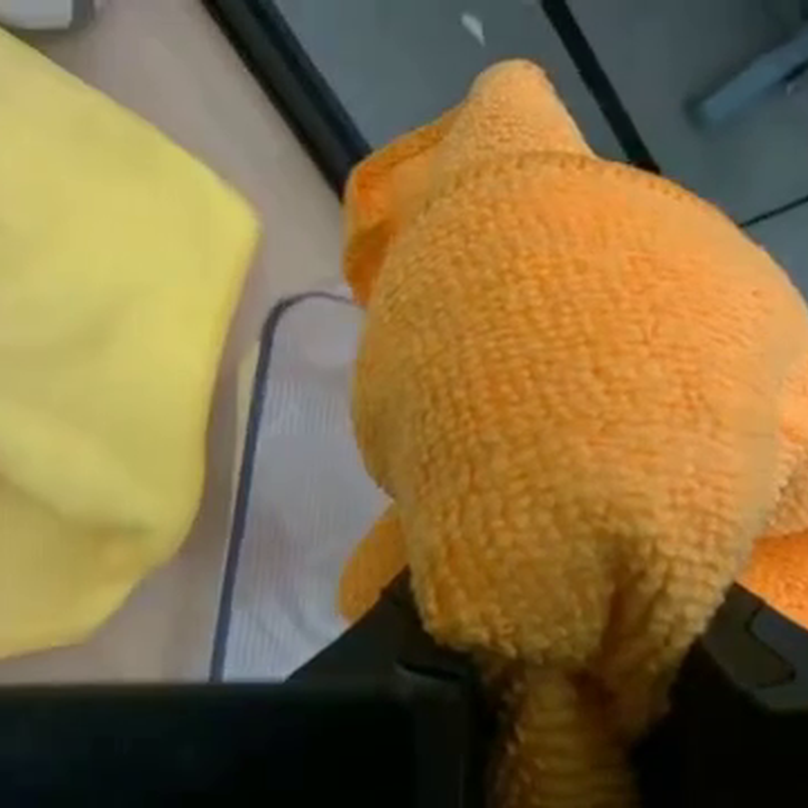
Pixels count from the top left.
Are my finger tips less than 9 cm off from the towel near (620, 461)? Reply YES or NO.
YES
